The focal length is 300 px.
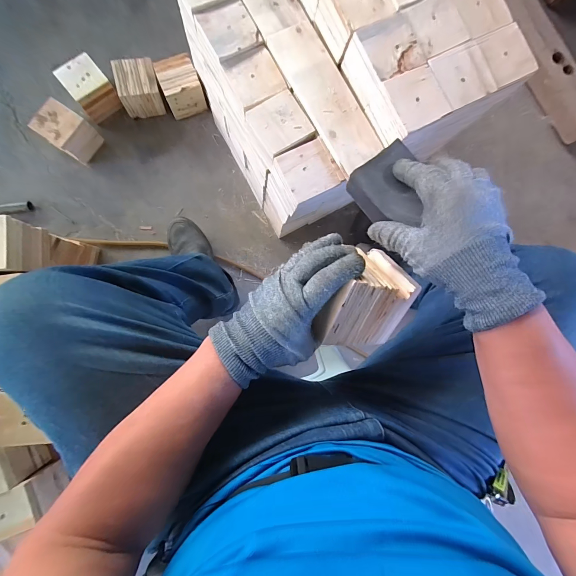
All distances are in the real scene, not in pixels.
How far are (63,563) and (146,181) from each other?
79.2 centimetres

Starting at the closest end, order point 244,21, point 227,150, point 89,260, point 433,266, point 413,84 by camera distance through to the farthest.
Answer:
point 433,266 → point 413,84 → point 244,21 → point 89,260 → point 227,150

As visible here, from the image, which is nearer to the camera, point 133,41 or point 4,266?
point 4,266

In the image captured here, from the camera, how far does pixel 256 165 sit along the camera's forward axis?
0.628 metres

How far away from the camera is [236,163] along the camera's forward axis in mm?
822

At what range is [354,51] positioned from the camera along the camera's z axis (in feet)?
1.593

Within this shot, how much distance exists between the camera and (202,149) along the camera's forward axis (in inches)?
32.27

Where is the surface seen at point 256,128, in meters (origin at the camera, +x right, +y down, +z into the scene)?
(-0.057, -0.284, 0.529)

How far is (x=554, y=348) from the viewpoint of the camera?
0.845 ft

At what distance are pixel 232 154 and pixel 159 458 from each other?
76.3 centimetres

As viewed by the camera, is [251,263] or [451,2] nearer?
[451,2]

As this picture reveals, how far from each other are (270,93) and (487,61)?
0.363m

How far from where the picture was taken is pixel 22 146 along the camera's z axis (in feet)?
2.613

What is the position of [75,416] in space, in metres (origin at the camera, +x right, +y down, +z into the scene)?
(-0.222, 0.134, 0.310)

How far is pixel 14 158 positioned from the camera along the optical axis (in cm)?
79.2

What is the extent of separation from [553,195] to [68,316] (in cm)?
123.7

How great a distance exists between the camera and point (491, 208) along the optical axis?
0.879 ft

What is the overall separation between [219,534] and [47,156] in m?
0.975

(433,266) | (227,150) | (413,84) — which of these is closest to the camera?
(433,266)

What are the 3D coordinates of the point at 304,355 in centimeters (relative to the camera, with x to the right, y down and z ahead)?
(1.8, 7.4, 32.5)

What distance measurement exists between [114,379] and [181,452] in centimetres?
11.5

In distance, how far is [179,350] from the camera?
350mm
